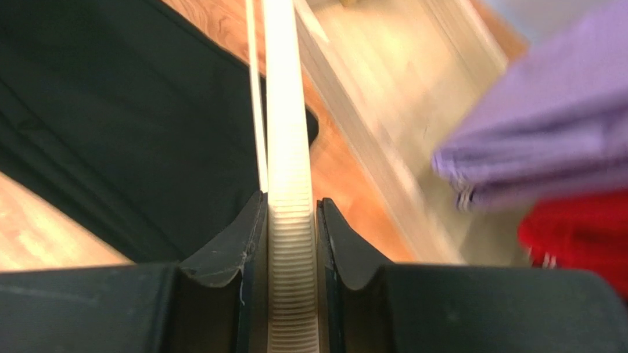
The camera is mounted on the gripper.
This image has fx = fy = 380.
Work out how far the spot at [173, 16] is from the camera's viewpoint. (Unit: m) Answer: 0.361 metres
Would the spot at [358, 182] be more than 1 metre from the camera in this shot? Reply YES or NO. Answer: NO
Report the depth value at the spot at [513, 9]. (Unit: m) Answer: 0.583 metres
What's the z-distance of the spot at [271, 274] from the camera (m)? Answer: 0.117 metres
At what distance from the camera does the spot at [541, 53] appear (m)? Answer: 0.325 metres
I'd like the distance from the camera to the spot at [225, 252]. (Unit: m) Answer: 0.089 metres
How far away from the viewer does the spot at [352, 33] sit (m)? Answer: 0.470 metres
